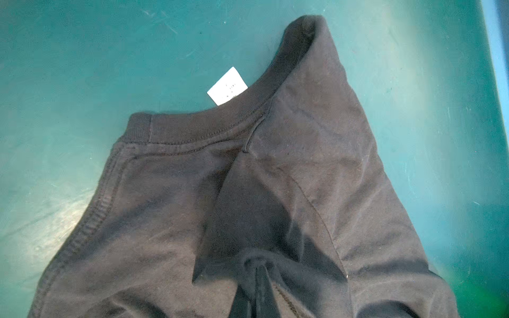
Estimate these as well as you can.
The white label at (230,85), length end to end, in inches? 1.2
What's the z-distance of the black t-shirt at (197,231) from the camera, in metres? 0.138
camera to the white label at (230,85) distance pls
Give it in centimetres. 14.7
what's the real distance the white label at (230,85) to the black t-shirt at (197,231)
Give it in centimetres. 11.2
